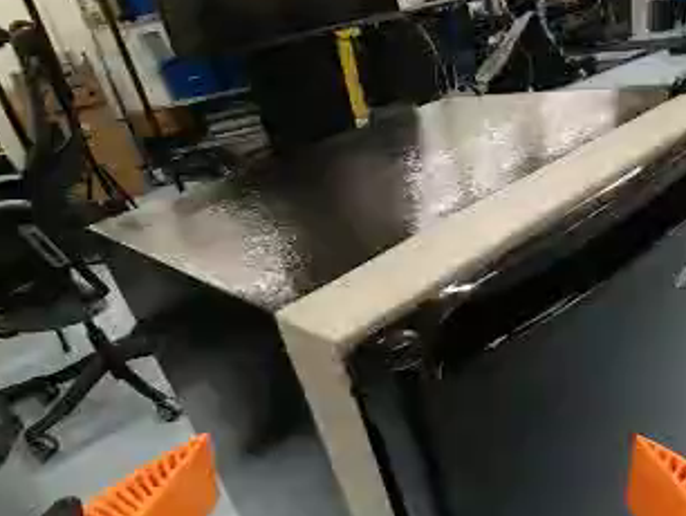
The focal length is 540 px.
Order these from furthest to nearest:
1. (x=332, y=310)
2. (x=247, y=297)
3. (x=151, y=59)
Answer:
(x=151, y=59)
(x=247, y=297)
(x=332, y=310)

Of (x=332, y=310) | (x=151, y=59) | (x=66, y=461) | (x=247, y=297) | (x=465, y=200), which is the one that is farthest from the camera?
(x=151, y=59)

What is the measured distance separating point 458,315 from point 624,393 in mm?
144

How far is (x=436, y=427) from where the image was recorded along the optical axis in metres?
0.19

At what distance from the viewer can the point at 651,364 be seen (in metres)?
0.29

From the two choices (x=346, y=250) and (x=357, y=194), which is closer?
(x=346, y=250)

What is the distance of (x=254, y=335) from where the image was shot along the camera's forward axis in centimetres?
27.7

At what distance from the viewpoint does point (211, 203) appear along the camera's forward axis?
469mm

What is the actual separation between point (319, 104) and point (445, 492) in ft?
13.44

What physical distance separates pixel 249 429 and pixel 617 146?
316mm

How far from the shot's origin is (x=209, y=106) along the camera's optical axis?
5084 mm

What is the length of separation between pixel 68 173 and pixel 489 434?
4.921ft

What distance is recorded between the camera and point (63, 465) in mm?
1545

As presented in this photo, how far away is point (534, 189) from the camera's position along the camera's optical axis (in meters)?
0.31

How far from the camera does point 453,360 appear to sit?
0.637 feet

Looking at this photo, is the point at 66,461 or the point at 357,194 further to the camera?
the point at 66,461

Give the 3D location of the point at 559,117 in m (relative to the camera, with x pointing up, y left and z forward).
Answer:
(0.123, -0.191, 0.468)

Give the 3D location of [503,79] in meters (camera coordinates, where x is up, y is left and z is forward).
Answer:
(1.777, -1.625, 5.477)

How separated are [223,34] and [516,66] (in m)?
3.06

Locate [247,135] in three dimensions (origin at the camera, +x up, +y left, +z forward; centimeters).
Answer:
(103.8, 80.0, 504.9)

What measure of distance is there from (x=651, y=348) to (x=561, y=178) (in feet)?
0.38

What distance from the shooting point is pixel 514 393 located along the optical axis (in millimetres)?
214
